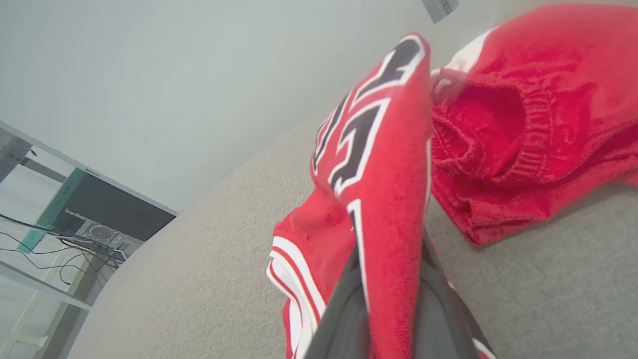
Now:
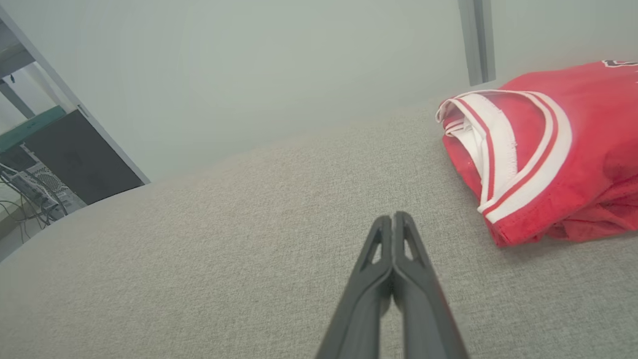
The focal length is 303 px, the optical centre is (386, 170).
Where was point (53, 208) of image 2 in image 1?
[115, 252]
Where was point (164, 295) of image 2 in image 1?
[179, 345]
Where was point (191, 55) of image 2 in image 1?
[154, 92]
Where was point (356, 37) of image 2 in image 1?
[297, 17]
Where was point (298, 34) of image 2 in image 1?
[240, 36]
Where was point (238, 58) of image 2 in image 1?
[197, 79]
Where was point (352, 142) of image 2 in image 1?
[302, 153]
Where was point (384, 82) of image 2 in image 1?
[343, 52]
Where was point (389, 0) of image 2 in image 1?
out of view
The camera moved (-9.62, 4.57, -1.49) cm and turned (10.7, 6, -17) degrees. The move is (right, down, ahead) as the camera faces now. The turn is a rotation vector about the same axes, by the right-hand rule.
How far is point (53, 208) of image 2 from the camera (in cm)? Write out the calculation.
Match in image 1: (115, 252)
Lens distortion: too large to triangulate
Depth by eye ~ 96.4 cm
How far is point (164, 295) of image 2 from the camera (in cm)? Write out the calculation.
Match in image 1: (179, 345)
Lens distortion: small
Corrected for the turn = (179, 345) rotated by (-10.7, -6, 17) degrees = (35, 358)
Shift in x = 35 - 164 = -129 px
Pixels from centre = 35 - 386 = -351 px
Depth = (focal length * move right - pixels from centre * move ahead) / shift = (303 * (-9.62) - (-351) * (-1.49)) / (-129) = (-2914.86 - 522.99) / (-129) = -3437.85 / (-129) = 26.6 cm
